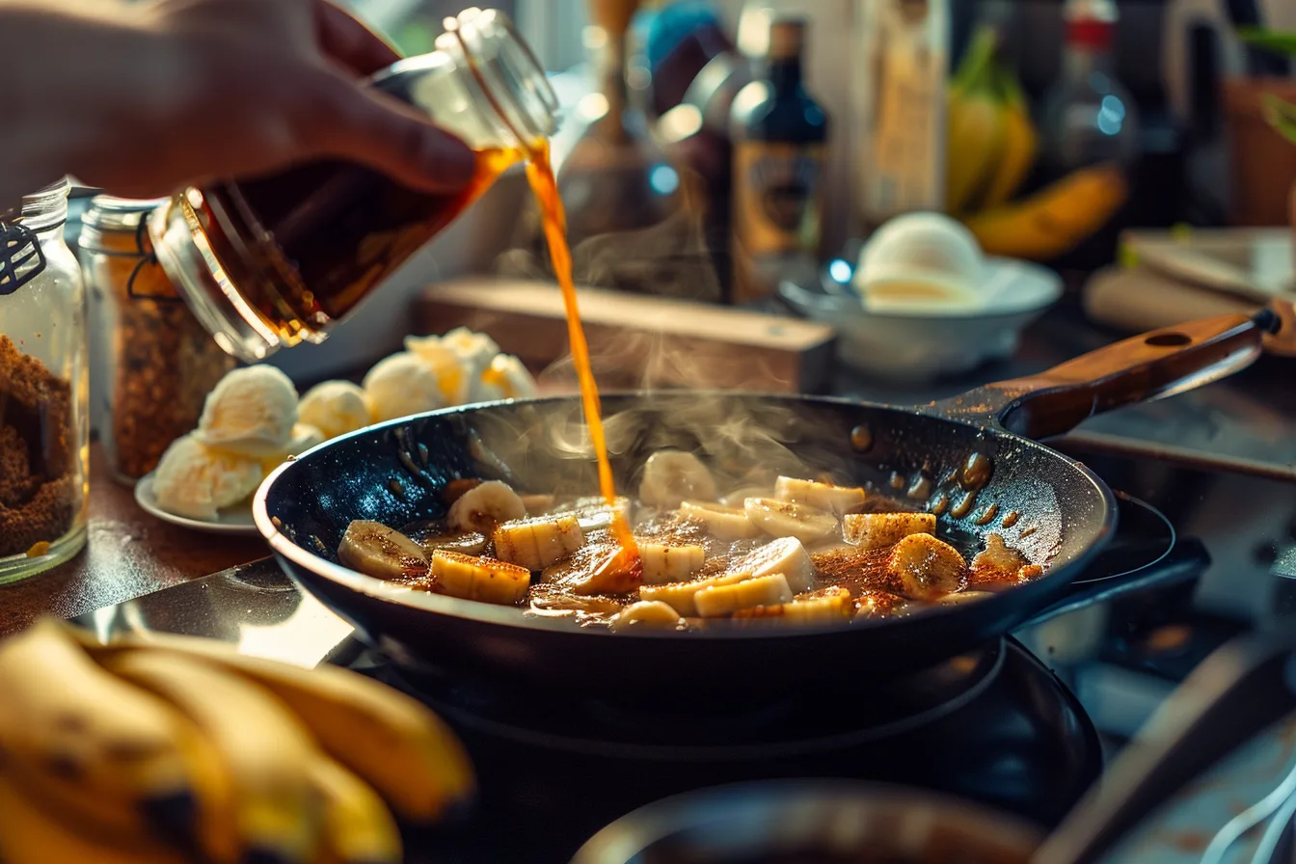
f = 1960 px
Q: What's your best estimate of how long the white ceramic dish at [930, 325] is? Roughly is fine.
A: 14cm
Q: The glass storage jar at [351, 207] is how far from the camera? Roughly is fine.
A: 65cm
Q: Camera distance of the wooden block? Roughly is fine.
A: 99cm
